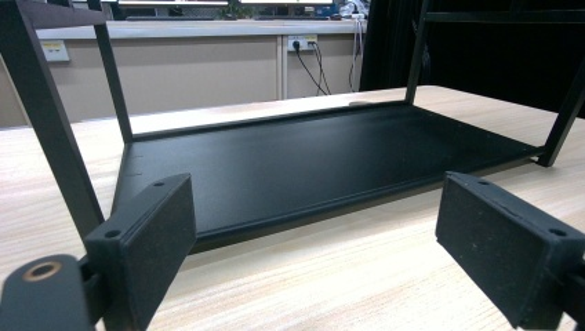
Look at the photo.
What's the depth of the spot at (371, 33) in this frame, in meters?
1.421 m
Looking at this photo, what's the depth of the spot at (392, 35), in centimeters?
137.1 cm
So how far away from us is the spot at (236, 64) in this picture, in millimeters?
1484 mm
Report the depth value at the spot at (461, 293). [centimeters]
16.8 cm
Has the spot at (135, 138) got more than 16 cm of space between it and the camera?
yes
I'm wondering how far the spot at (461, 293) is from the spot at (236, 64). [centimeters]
148.2 cm
